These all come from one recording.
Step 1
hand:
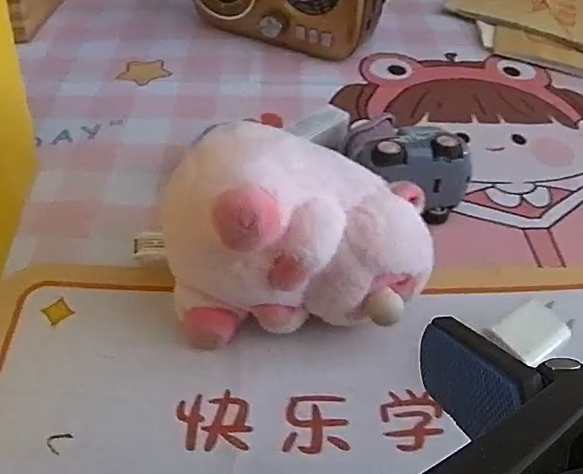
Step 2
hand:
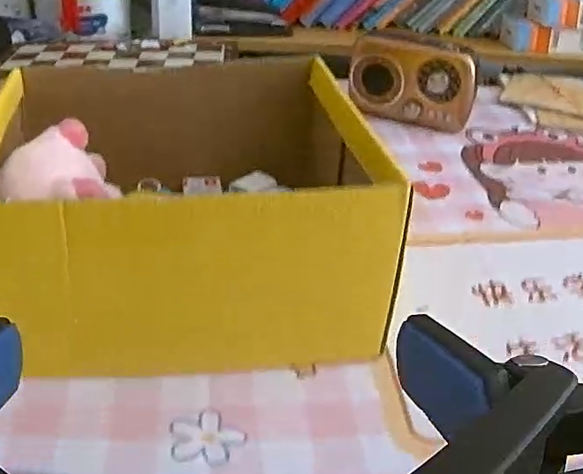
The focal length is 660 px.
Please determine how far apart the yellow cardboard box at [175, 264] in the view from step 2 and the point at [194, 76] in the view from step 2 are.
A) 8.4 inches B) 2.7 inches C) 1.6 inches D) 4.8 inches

A

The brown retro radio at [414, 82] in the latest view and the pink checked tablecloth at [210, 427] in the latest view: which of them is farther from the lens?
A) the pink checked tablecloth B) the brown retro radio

B

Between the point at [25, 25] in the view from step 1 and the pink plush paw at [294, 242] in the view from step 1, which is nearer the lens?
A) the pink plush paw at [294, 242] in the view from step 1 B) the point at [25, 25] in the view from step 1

A

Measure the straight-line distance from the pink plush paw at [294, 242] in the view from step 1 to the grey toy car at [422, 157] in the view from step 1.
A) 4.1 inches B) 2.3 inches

A

